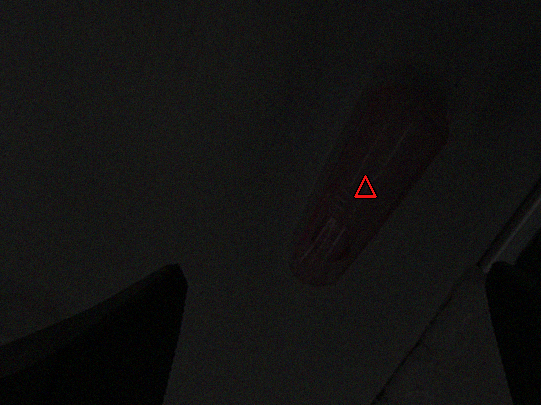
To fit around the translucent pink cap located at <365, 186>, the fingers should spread 1.0 inches.
